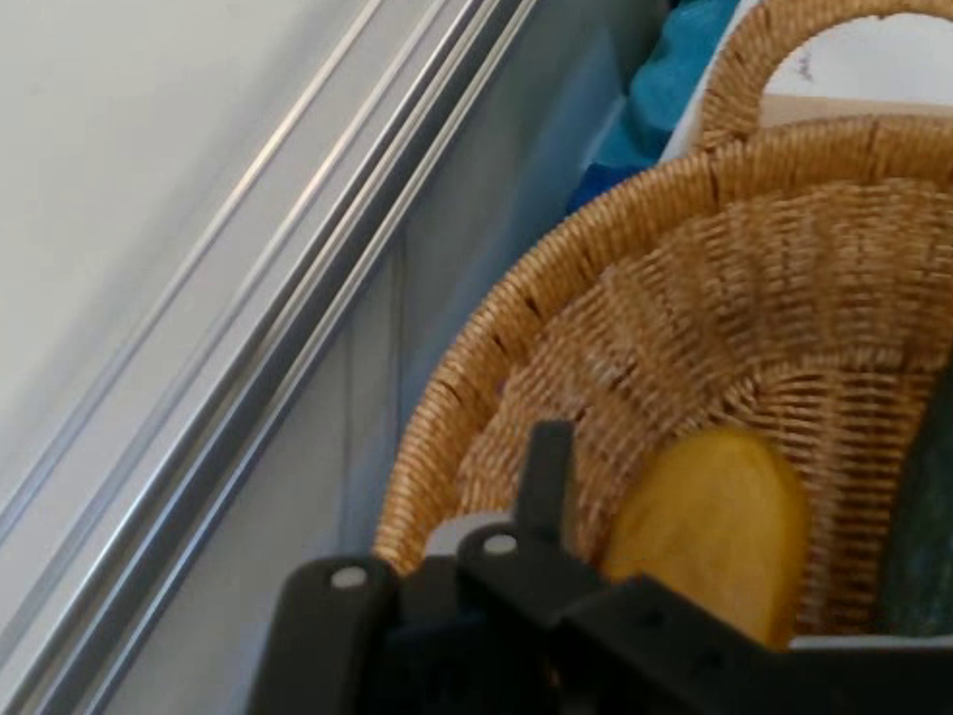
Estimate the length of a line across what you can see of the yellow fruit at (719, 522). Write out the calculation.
Real size ≈ 4.8 cm
Edges: (633, 486), (804, 558)
Size in pixels = √((804 − 633)² + (558 − 486)²) = 186 px
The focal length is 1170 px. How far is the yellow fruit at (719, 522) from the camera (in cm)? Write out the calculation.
Distance from the camera = focal length × real size / size in pixels = 1170 × 4.8 / 186 = 30.2 cm
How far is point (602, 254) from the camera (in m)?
0.347
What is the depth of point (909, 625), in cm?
28.4
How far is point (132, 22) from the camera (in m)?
0.478
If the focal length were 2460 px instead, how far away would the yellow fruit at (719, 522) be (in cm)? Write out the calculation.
Distance from the camera = focal length × real size / size in pixels = 2460 × 4.8 / 186 = 63.5 cm
